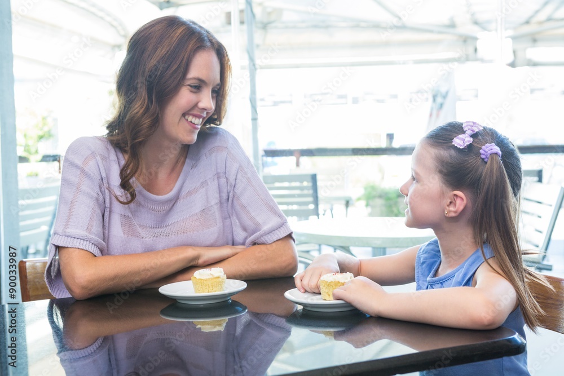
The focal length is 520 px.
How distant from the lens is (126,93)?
176 centimetres

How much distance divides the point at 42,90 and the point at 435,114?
3210 millimetres

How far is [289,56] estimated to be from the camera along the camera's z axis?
15.4ft

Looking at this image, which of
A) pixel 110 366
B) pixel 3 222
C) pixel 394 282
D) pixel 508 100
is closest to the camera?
pixel 110 366

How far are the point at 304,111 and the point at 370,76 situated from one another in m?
0.66

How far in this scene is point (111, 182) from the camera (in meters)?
1.61

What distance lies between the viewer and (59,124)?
3691 mm

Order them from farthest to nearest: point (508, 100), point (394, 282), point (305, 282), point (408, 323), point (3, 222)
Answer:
point (508, 100) → point (3, 222) → point (394, 282) → point (305, 282) → point (408, 323)

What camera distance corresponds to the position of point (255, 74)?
4578 mm

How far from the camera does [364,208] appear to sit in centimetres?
478

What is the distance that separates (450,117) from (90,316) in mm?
4060

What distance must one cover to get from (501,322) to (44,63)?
3445mm

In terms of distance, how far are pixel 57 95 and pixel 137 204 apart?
243 cm

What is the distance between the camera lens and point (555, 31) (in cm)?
457

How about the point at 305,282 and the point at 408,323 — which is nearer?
the point at 408,323

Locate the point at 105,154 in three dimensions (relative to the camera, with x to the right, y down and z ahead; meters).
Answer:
(-0.56, -0.11, 1.64)

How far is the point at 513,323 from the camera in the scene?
1.21 metres

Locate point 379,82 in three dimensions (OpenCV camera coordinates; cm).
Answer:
(87, -94, 462)

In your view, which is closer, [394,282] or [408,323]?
[408,323]

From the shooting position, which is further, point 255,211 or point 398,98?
point 398,98

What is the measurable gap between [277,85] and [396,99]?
42.2 inches

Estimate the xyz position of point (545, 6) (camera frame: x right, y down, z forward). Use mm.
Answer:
(2315, -1595, 4543)

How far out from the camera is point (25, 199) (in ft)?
10.9
